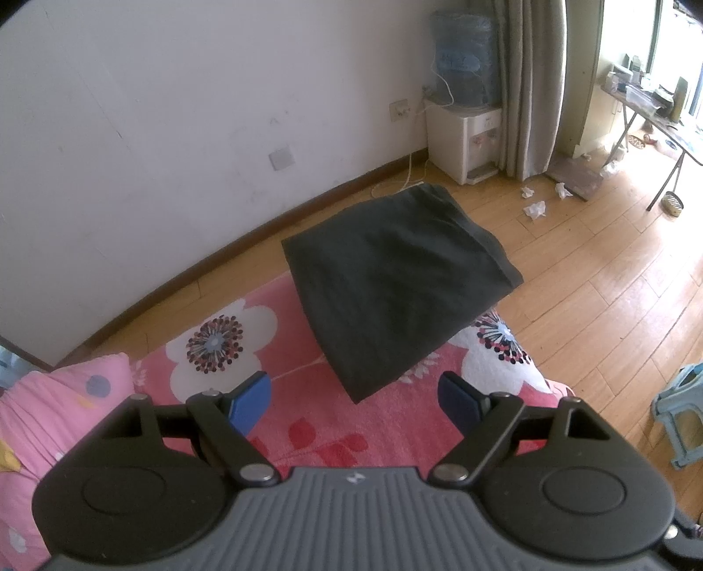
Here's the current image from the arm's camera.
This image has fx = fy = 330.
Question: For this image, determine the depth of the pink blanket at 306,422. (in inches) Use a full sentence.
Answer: The pink blanket at 306,422 is at a depth of 19 inches.

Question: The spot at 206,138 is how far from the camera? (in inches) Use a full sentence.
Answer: The camera's distance to the spot at 206,138 comes out to 36 inches.

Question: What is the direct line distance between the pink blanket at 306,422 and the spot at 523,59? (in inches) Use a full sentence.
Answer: The direct distance between the pink blanket at 306,422 and the spot at 523,59 works out to 51 inches.

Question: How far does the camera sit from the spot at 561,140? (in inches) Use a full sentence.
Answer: The camera is separated from the spot at 561,140 by 49 inches.

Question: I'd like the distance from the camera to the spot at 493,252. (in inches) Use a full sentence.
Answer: From where the picture was taken, the spot at 493,252 is about 16 inches away.

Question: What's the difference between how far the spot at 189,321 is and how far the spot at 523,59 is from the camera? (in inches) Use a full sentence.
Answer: The extra depth of the spot at 189,321 over the spot at 523,59 is 14 inches.

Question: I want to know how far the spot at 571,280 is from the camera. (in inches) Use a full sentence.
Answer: From where the picture was taken, the spot at 571,280 is about 40 inches away.

